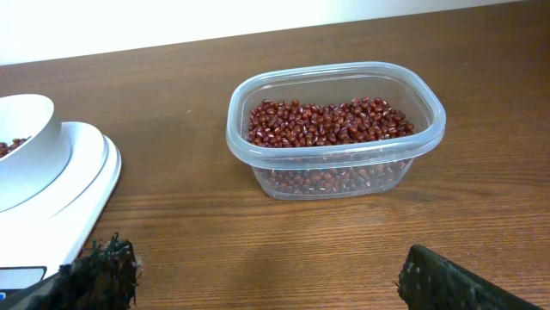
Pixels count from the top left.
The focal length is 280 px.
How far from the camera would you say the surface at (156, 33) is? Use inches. About 21.3 in.
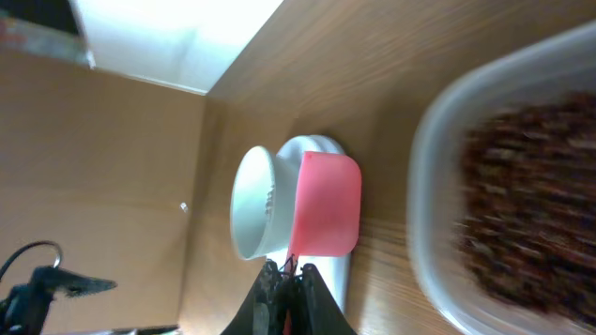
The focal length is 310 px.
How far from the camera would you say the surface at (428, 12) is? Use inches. About 10.3 in.
